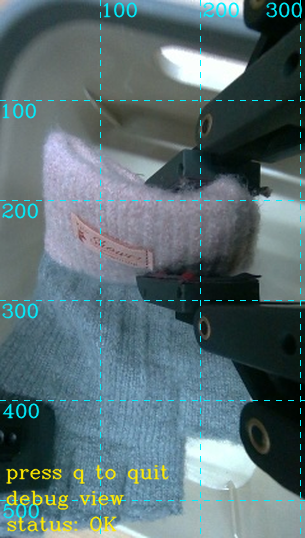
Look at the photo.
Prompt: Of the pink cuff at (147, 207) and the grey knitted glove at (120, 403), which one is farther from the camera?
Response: the grey knitted glove

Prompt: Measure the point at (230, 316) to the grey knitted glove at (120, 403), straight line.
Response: approximately 8.5cm

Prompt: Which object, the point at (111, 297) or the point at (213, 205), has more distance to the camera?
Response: the point at (111, 297)

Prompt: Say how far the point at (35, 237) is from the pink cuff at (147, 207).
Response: approximately 9.3cm

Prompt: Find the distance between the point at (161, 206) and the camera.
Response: approximately 8.7cm

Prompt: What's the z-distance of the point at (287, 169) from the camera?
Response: approximately 15.0cm

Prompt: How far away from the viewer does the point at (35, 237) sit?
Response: approximately 15.6cm

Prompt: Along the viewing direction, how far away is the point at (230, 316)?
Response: approximately 6.2cm

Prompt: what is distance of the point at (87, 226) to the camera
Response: approximately 10.0cm

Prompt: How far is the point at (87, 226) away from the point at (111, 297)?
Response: approximately 4.5cm

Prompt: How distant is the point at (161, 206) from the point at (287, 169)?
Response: approximately 10.1cm

